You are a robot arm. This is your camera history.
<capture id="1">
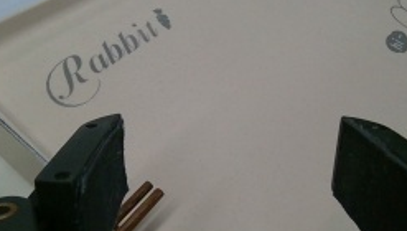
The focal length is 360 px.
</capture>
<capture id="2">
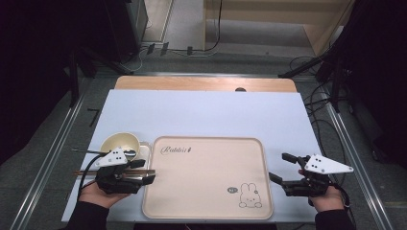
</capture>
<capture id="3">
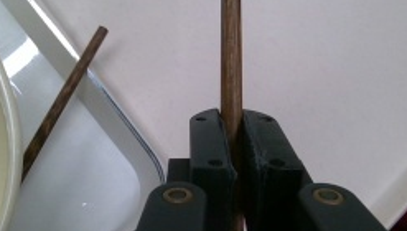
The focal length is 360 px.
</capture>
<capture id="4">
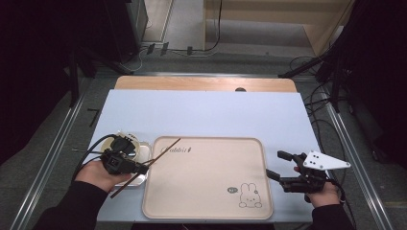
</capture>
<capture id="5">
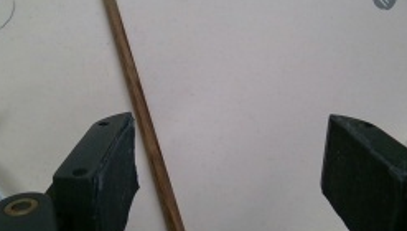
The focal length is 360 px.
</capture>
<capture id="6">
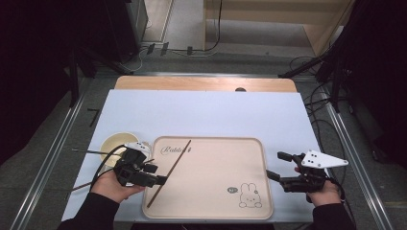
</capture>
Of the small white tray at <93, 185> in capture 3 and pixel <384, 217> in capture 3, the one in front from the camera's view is the small white tray at <93, 185> in capture 3.
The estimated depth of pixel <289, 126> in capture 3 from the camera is 0.199 m.
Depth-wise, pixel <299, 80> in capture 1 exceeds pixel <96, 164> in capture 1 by 0.168 m.
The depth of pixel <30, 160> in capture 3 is 0.136 m.
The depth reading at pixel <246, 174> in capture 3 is 0.087 m.
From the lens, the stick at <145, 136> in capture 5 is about 0.163 m away.
